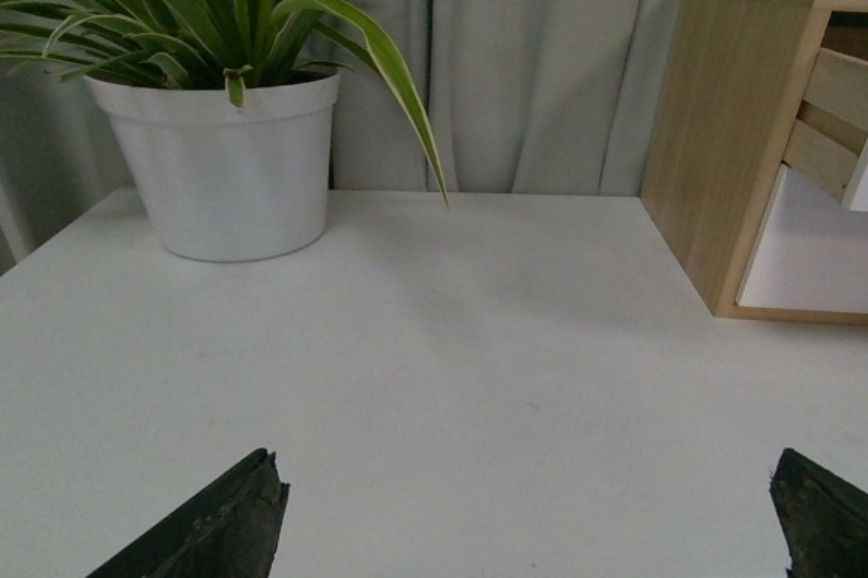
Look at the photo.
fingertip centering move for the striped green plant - left by 162 millimetres / up by 52 millimetres
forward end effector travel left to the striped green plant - 372 millimetres
